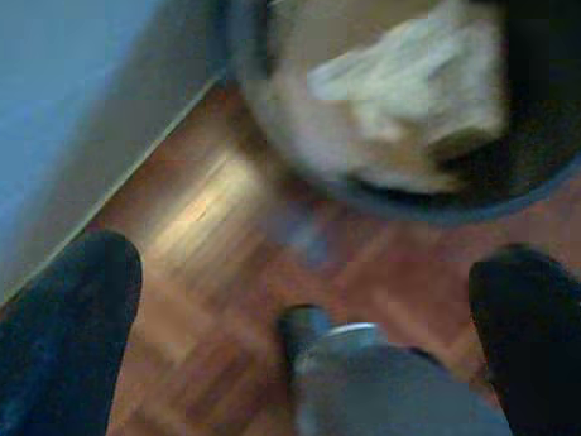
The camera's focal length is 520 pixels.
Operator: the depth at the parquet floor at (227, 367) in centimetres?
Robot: Around 60.3 cm
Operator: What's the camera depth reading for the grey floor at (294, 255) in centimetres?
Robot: No grey floor in view
